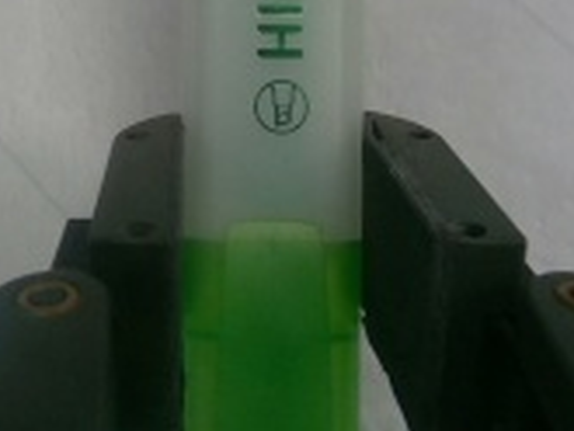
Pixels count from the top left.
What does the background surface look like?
It is a plain, pale grey surface.

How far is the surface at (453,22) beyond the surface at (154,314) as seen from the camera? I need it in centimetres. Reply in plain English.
The surface at (453,22) sits 7.4 centimetres further back.

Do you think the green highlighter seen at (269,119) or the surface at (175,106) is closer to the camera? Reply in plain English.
The closer one is the green highlighter seen at (269,119).

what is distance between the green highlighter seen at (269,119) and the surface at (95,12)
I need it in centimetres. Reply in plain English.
They're about 7.6 centimetres apart.

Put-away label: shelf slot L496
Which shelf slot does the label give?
The label gives shelf slot L496.

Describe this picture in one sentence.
Two dark gripper jaws are on either side of a whitish, pen-like object with a see-through green part and green printing, in front of a pale grey surface.

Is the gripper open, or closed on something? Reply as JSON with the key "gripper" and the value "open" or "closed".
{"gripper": "closed"}

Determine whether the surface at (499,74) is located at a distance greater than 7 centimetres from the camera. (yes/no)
yes

